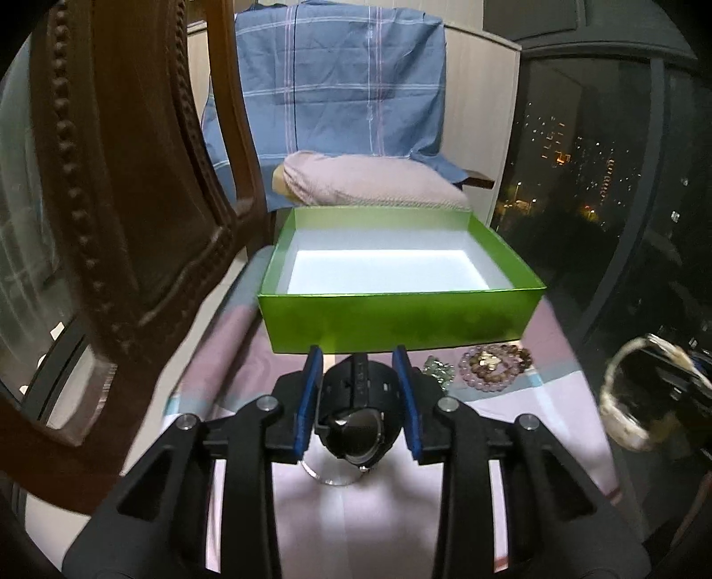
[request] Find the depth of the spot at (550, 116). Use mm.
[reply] 720
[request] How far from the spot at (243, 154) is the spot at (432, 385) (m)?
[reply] 0.319
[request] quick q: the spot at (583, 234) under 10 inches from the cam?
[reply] No
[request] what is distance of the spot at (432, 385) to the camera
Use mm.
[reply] 92
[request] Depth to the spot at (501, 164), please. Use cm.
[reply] 103.2
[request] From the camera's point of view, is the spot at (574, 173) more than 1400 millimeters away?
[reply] No
